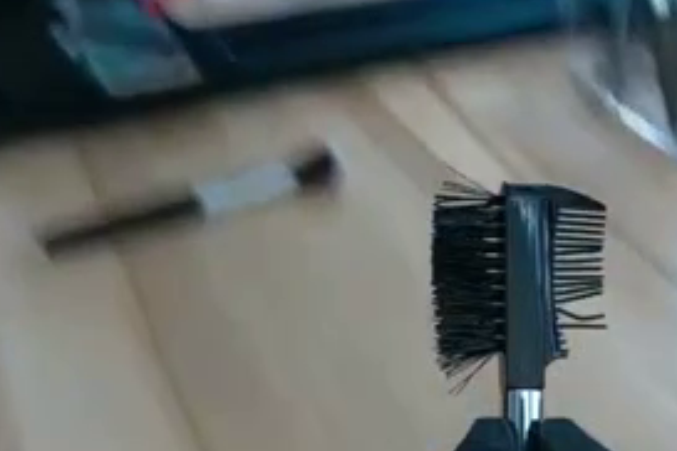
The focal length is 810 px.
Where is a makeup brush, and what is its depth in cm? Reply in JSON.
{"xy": [293, 177], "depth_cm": 39.4}
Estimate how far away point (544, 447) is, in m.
0.096
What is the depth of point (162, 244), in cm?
35.8
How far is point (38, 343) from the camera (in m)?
0.309
